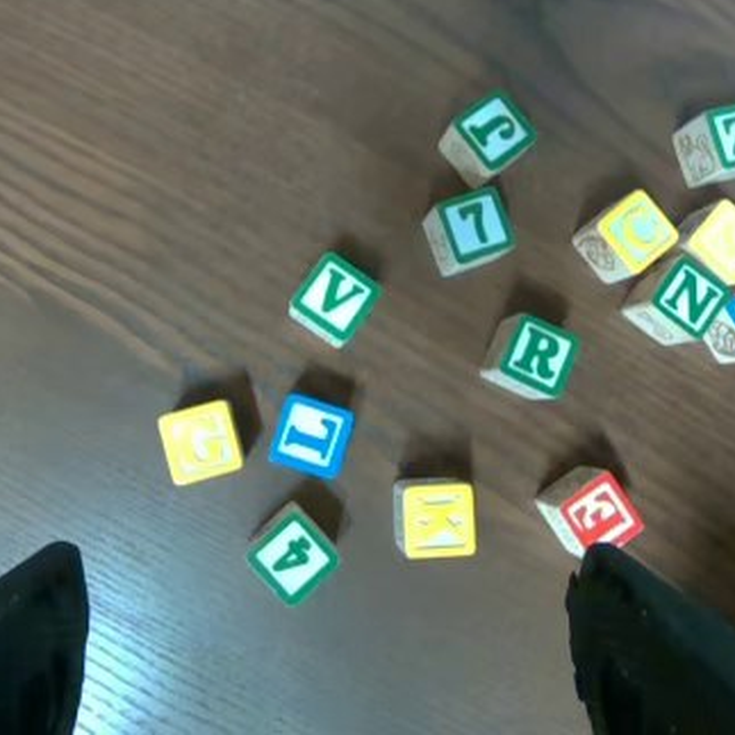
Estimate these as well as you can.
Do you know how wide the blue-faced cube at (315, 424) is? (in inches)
1.2

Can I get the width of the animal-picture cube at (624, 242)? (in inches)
1.6

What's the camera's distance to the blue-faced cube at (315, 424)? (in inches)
12.5

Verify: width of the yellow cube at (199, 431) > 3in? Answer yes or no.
no

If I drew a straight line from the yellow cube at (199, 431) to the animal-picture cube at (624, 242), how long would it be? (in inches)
8.2

